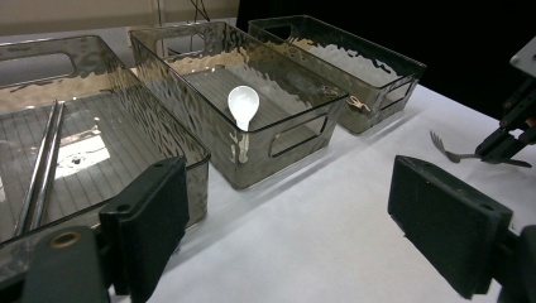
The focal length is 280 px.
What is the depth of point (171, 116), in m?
0.237
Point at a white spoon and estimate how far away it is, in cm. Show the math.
Position in the image: (243, 99)
Edges: (228, 99), (256, 113)
Size in the image = √((256 − 228)² + (113 − 99)²) = 31 px
Actual size ≈ 4.4 cm
Depth = focal length × actual size / size in the image = 280 × 4.4 / 31 = 39.7 cm
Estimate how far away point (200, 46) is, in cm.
44.2
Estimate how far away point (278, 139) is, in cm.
35.1
